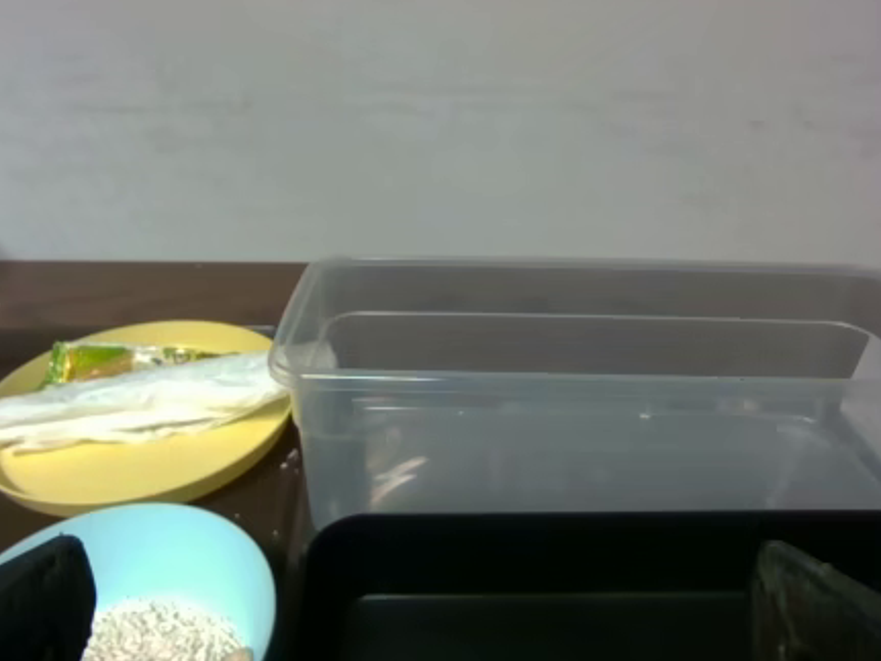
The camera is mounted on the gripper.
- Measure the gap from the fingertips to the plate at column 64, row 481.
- ~32cm
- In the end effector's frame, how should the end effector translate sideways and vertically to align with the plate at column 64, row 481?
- 19cm to the left, then 14cm down
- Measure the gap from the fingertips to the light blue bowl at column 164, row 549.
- ~22cm
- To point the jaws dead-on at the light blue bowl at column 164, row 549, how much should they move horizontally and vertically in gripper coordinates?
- 11cm to the left, then 12cm down
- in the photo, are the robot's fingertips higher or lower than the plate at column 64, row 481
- lower
